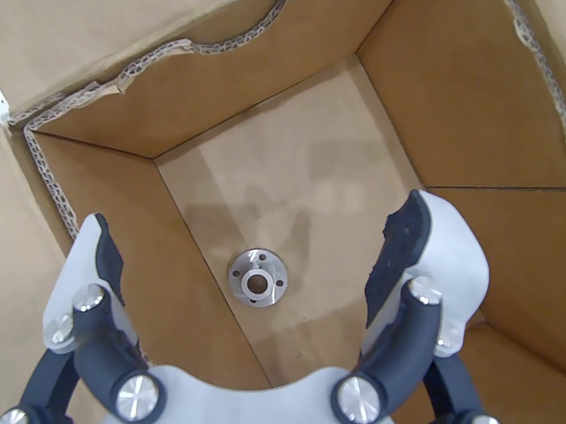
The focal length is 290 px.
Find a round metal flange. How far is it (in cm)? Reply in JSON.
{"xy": [258, 271], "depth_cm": 27.0}
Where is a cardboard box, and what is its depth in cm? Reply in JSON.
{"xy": [219, 72], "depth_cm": 16.9}
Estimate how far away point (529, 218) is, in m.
0.164
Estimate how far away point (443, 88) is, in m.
0.185
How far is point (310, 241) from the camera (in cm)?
27.7
